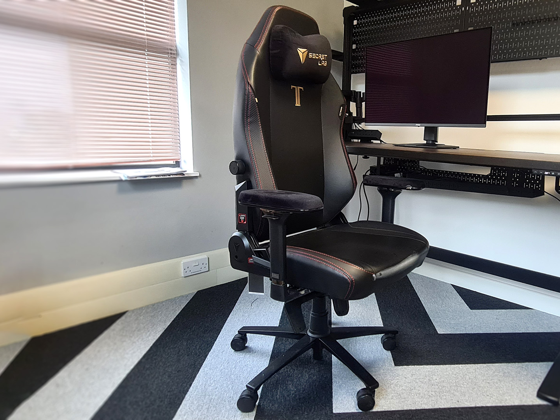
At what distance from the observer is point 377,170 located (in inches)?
80.9

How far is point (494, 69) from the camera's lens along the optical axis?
1814mm

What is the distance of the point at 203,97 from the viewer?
5.51 ft

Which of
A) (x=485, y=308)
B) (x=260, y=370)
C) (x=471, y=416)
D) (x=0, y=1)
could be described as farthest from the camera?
(x=485, y=308)

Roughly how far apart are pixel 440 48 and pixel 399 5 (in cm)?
45

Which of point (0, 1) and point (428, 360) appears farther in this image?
point (428, 360)

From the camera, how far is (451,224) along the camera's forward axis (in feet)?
7.24

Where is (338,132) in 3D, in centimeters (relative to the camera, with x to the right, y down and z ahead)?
(24, -32, 152)

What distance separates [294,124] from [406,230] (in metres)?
0.61

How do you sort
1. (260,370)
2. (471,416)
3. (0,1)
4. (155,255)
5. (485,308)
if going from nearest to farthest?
(0,1), (155,255), (471,416), (260,370), (485,308)

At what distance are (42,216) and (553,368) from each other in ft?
2.94

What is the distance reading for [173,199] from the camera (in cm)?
61

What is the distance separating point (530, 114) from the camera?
1571 mm

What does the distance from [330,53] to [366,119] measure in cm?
80

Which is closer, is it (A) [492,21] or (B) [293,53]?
(B) [293,53]

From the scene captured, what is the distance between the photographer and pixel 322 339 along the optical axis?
1452 mm

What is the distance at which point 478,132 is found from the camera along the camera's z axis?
196cm

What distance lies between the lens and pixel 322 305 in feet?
4.78

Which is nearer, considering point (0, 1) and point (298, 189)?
point (0, 1)

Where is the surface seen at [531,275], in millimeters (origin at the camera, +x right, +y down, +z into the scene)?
(1187, 310, 1719)

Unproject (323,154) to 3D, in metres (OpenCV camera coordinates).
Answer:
(0.18, -0.23, 1.52)

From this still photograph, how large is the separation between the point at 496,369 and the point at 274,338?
2.88ft

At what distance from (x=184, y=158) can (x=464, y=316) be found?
177cm
